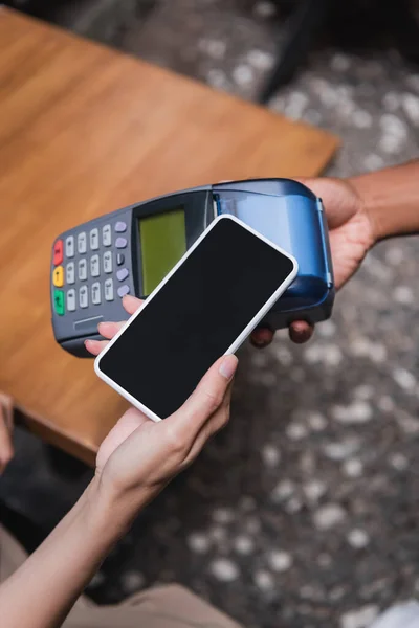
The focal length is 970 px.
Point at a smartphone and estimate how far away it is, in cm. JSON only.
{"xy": [195, 317], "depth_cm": 62.3}
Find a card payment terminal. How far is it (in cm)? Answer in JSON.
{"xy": [166, 242], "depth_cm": 66.8}
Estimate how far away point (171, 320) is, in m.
0.624
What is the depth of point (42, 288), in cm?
74.3
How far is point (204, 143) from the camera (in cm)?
80.6
